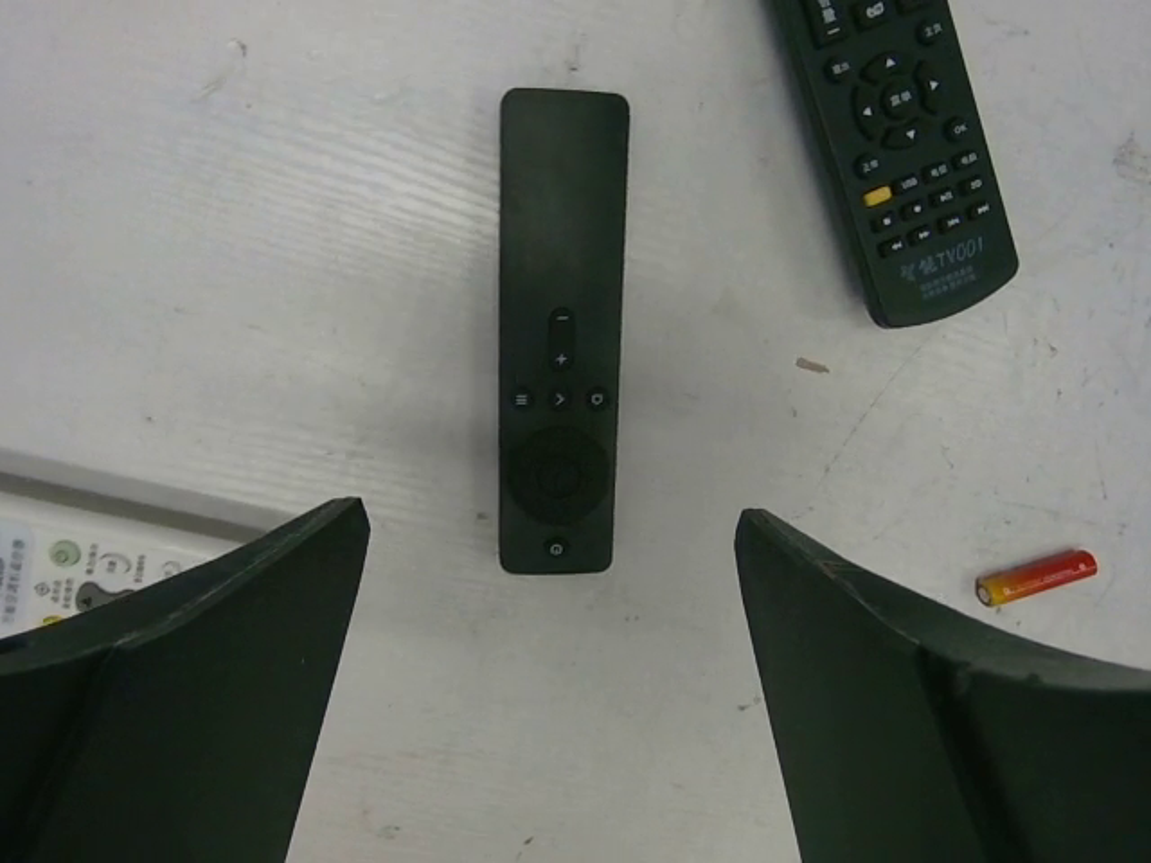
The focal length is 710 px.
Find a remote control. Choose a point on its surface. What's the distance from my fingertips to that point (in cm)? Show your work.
Where the fingertips would meet: pixel (548, 520), depth ≈ 14.9 cm
Remote control: pixel (562, 135), depth ≈ 20.5 cm
Forward = object depth - fingertip depth = 20.5 - 14.9 = 5.6 cm
Right of the fingertips ≈ 0.2 cm
Down from the fingertips ≈ -10.6 cm
Straight-line distance = sqrt(forward^2 + right^2 + down^2) = sqrt(5.6^2 + 0.2^2 + (-10.6)^2) = 12.0 cm
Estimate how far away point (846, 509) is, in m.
0.256
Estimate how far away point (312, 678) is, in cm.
12.2
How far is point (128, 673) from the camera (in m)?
0.071
